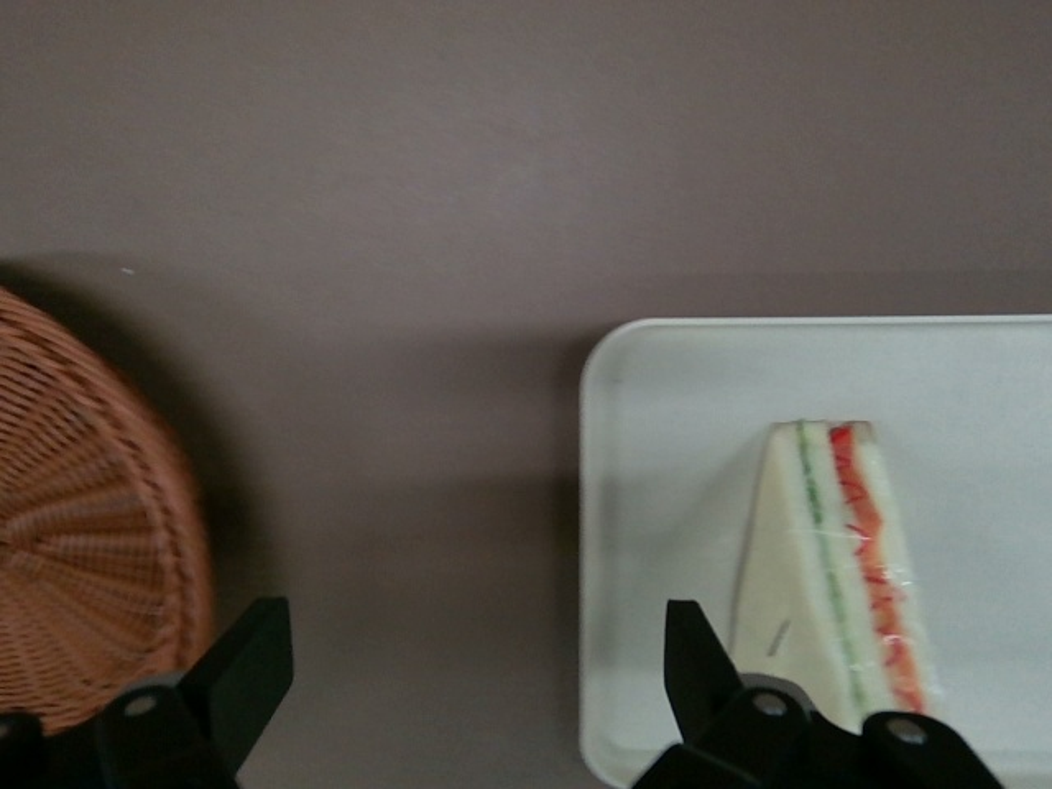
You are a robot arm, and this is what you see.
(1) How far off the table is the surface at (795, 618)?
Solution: 59 mm.
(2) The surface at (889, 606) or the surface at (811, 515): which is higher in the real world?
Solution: The surface at (889, 606).
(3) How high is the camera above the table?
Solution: 314 mm.
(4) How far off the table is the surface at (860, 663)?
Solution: 87 mm.
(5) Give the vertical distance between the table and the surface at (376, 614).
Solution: 0 mm.
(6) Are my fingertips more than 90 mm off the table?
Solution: Yes.
